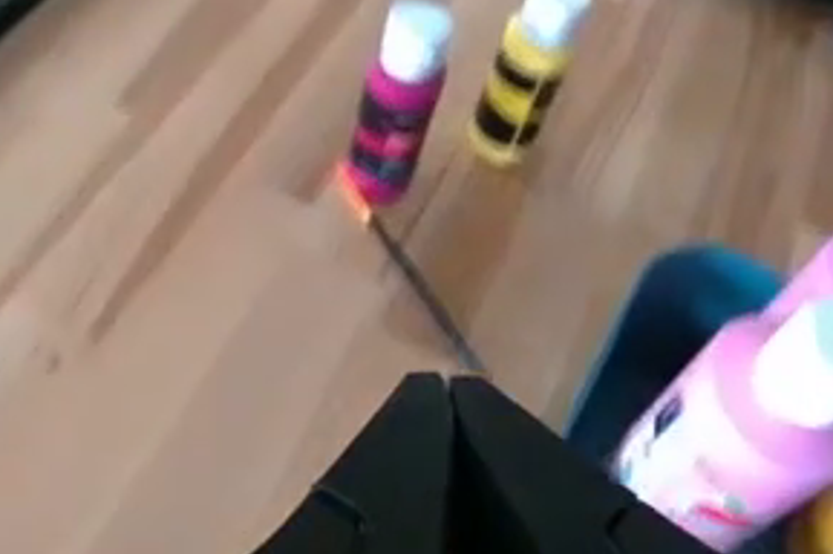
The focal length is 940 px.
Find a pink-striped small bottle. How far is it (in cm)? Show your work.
Pixel: (399, 105)
Edge pixels: (363, 91), (431, 114)
Size in the image = sqrt((431 - 363)^2 + (114 - 91)^2) = 72 px
Physical size: about 3.1 cm
Distance from the camera = focal length * physical size / size in the image = 940 * 3.1 / 72 = 40.5 cm
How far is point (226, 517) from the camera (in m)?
0.35
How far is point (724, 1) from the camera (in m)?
0.59
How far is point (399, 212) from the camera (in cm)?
45.2
